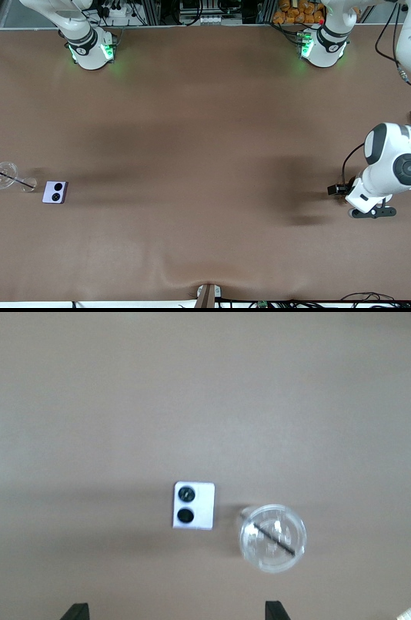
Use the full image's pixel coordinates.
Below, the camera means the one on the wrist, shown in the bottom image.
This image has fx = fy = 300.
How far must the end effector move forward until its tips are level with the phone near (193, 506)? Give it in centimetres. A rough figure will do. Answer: Roughly 40cm ahead of the tips.
